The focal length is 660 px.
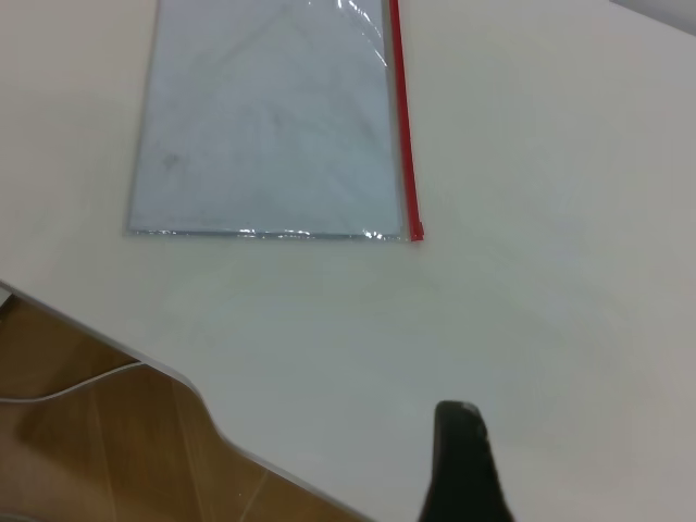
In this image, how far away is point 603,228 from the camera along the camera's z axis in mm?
560

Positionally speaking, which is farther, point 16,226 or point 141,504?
point 141,504

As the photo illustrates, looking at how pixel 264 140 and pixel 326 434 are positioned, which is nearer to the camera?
pixel 326 434

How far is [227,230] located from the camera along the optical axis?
0.524 meters

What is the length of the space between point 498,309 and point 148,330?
264 mm

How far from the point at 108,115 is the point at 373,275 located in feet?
0.869

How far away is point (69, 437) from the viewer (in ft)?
4.101

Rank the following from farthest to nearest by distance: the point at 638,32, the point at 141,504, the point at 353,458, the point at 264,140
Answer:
the point at 141,504 → the point at 638,32 → the point at 264,140 → the point at 353,458

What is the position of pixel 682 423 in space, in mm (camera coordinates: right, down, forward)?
(247, 114, 484)

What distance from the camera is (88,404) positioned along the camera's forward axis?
1.281 m

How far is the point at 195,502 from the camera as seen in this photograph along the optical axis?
3.996 feet

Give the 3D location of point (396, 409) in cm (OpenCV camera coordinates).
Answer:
(3.8, 10.1, 46.9)

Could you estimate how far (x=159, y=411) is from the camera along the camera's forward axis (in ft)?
4.219

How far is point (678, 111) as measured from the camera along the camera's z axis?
63.3 centimetres

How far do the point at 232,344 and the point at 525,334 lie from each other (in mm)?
221

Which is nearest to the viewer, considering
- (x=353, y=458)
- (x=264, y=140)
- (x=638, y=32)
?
(x=353, y=458)

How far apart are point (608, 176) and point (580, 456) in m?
0.253

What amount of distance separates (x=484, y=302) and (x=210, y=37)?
0.350 metres

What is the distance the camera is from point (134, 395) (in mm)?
1296

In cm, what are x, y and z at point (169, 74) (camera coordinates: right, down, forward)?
(-15.4, -17.1, 59.2)

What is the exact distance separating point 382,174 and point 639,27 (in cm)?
34.0

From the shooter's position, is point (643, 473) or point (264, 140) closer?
point (643, 473)

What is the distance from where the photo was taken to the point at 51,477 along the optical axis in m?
1.214
